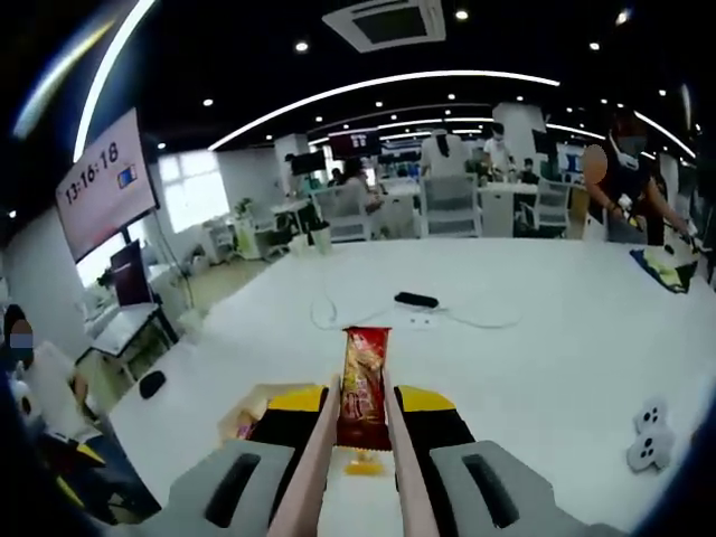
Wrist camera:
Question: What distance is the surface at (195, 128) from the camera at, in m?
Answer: Maybe 2.9 m.

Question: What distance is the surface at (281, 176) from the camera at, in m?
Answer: Maybe 5.8 m.

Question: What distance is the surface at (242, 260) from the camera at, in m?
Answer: Maybe 4.1 m.

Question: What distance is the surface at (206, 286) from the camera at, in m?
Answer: Maybe 3.2 m.

